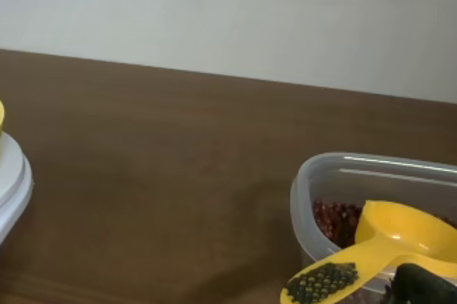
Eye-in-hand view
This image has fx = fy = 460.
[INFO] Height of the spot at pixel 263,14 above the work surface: 3.5 in
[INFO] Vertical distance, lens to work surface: 9.9 in
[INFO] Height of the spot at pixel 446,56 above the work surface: 2.4 in
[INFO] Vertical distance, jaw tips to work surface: 6.9 in
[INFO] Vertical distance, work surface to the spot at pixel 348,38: 2.7 in
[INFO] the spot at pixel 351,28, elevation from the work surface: 3.3 in
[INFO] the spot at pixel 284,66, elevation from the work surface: 0.9 in
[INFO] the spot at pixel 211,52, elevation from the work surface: 1.2 in
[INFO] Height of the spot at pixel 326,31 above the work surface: 3.0 in
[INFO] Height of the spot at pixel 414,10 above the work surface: 4.4 in
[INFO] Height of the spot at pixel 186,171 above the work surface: 0.0 in
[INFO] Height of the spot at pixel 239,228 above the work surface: 0.0 in
